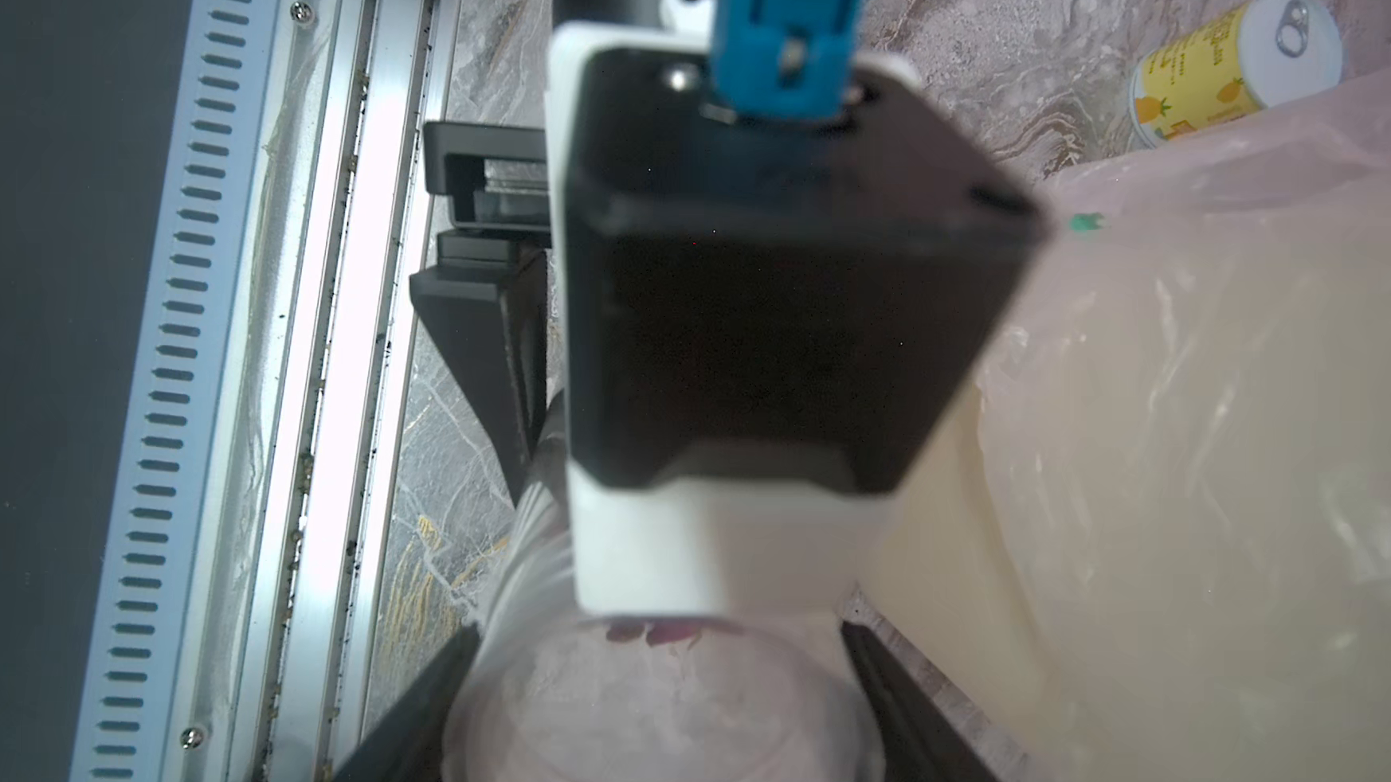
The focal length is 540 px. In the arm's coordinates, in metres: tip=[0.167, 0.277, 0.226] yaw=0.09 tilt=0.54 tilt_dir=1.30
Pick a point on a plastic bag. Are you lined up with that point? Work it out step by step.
Plastic bag: at (1197, 375)
Where the gripper would land: (578, 464)
Error right in the picture ≈ 0.127 m
Error up in the picture ≈ 0.049 m
Picture right, in the arm's axes = (cos(yaw), sin(yaw)) = (cos(0.09), sin(0.09)) = (0.996, 0.090)
Picture up, in the arm's axes = (-sin(yaw), cos(yaw)) = (-0.090, 0.996)
Move = error right × picture right + error up × picture up = 0.127 × (0.996, 0.090) + 0.049 × (-0.090, 0.996) = (0.122, 0.060) m
Goal = tip + move = (0.167, 0.277) + (0.122, 0.060) = (0.289, 0.337) m
Distance to move = √(0.122² + 0.060²) = 0.136 m
Lined up (within 0.02 m)? 0.136 ≥ 0.02, so no
